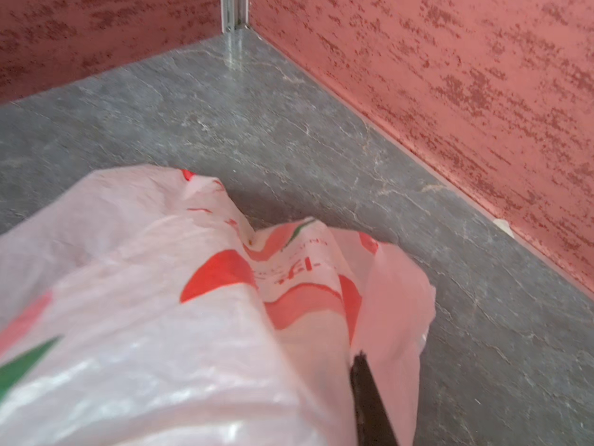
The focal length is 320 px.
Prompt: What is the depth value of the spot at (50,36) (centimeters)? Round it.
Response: 45

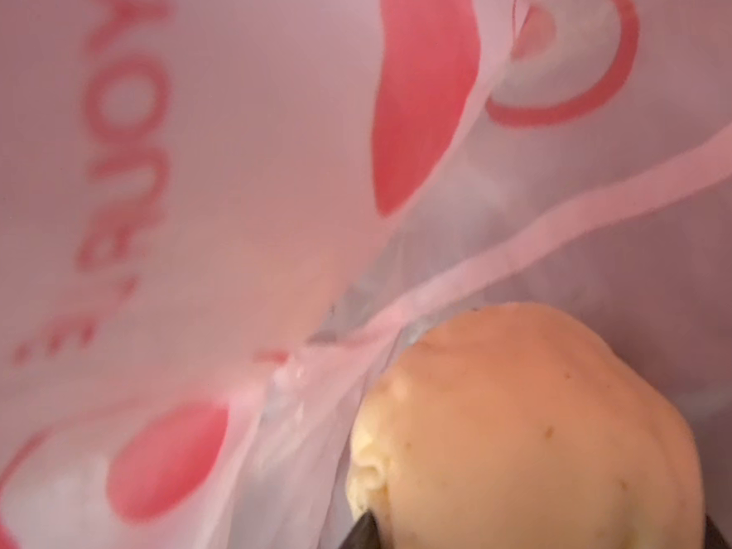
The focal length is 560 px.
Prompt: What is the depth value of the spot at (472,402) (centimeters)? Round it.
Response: 9

